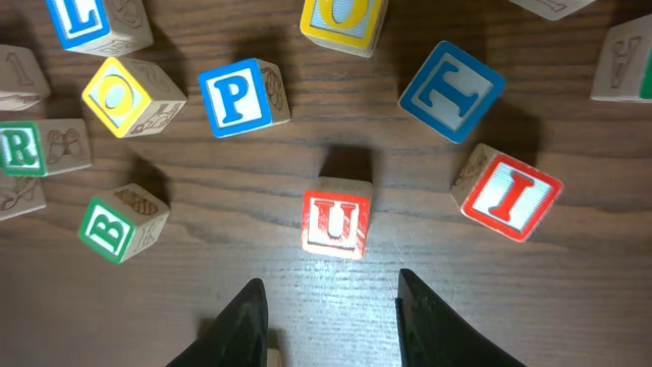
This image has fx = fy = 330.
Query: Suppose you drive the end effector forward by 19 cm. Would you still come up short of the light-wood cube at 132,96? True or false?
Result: False
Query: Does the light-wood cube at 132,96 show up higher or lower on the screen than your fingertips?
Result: The light-wood cube at 132,96 is higher in the picture.
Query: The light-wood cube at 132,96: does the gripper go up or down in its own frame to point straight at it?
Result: To aim directly at the light-wood cube at 132,96, the end effector must shift, in its own frame, up.
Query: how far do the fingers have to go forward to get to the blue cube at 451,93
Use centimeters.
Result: Around 6.1 cm forward.
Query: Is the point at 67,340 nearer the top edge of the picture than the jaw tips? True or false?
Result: False.
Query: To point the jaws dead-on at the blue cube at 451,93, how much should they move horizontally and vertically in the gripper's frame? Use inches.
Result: To line the gripper up with the blue cube at 451,93 in its own frame, it should move 2.0 in to the right and 1.9 in up.
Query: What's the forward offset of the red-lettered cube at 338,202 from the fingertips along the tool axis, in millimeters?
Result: About 60 mm, forward only.
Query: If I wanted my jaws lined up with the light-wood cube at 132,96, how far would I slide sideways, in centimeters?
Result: 9.2 cm to the left, more or less.
